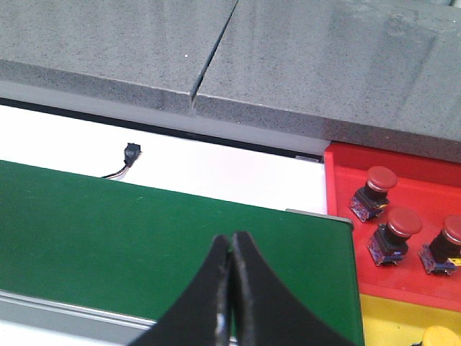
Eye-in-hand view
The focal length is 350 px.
Checking alignment with the yellow button: does the arm go left or right?
right
Tell me how much farther the gripper must advance to line up with the yellow button. In centimetres, please.
14.6 centimeters
